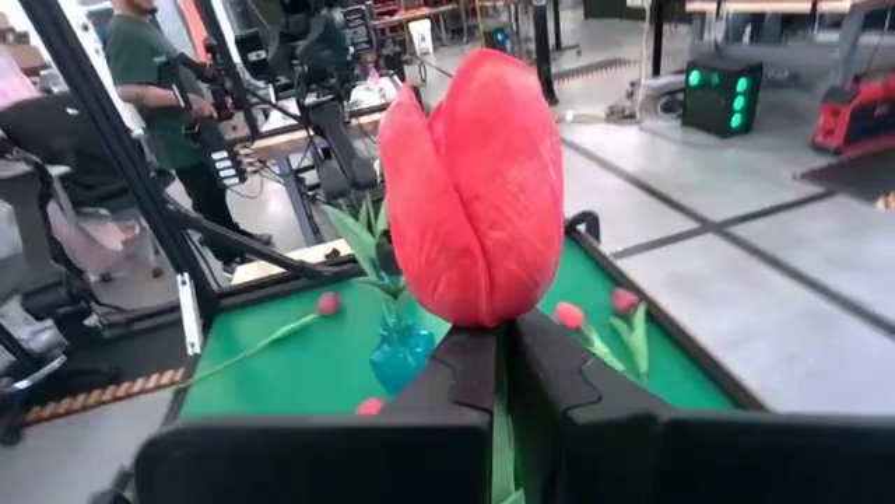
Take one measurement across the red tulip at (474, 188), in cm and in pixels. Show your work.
True size ≈ 3.5 cm
Edge pixels: (387, 198), (561, 179)
Size in the image = √((561 - 387)² + (198 - 179)²) = 175 px
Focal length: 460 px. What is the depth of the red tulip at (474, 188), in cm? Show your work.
Distance from the camera = focal length · true size / size in the image = 460 · 3.5 / 175 = 9.2 cm
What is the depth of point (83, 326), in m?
0.876
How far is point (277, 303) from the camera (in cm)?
90.3
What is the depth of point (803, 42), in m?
2.857
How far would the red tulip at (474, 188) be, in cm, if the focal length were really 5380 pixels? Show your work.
Distance from the camera = focal length · true size / size in the image = 5380 · 3.5 / 175 = 107.6 cm
